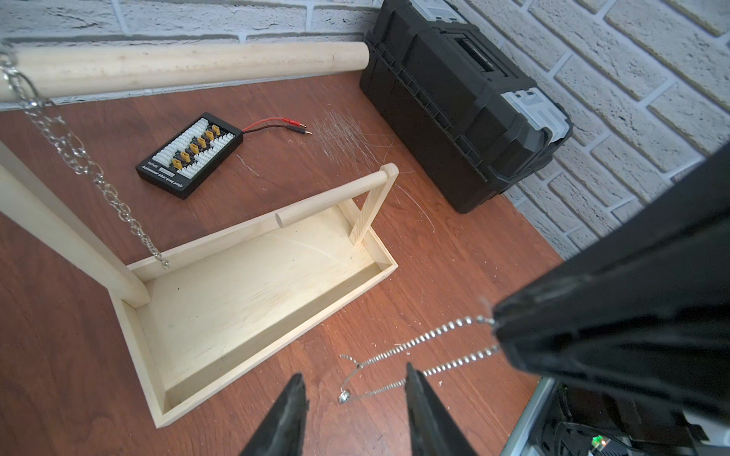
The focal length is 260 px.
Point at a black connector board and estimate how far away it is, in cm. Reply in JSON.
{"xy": [183, 162], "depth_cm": 36.9}
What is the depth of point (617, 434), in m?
0.326
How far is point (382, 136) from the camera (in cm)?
56.2
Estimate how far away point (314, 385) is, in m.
0.301
